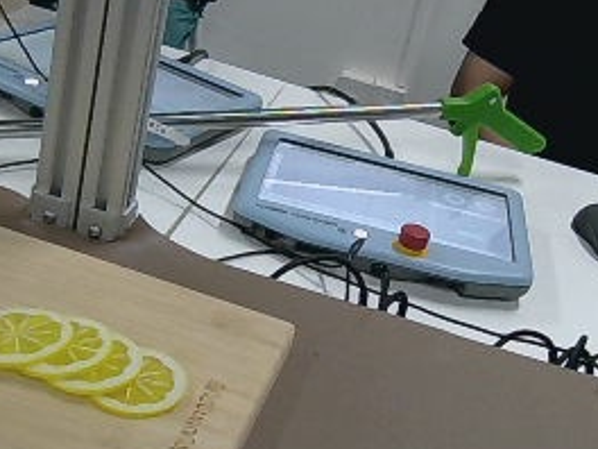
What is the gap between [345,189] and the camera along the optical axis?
108.7 centimetres

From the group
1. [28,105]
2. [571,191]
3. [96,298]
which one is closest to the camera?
[96,298]

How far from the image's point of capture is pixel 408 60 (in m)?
2.625

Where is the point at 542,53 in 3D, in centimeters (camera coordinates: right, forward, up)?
(38.7, 165.7, 27.2)

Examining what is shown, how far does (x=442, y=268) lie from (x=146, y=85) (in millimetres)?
400

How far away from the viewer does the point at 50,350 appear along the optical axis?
1.864 ft

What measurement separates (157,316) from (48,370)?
0.096 m

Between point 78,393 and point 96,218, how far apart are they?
18.8cm

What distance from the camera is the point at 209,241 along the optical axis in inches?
38.69

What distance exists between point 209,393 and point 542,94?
1.211 meters

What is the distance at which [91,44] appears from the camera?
0.670m

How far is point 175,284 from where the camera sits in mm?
696

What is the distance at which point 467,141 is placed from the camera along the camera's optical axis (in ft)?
4.023

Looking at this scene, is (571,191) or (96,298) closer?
(96,298)

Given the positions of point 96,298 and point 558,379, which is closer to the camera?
point 96,298

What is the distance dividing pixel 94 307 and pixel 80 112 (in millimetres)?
135

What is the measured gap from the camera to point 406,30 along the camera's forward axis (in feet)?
8.532

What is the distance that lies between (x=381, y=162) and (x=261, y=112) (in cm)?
14.8

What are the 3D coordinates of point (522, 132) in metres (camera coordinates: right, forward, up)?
(0.269, 1.252, 0.110)

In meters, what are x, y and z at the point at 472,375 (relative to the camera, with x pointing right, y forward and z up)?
(0.116, 0.691, -0.101)

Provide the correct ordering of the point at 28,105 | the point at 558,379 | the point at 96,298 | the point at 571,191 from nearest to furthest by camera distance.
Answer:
the point at 96,298, the point at 558,379, the point at 28,105, the point at 571,191

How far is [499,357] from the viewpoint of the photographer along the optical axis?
0.719 m

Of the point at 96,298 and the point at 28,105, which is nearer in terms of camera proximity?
the point at 96,298
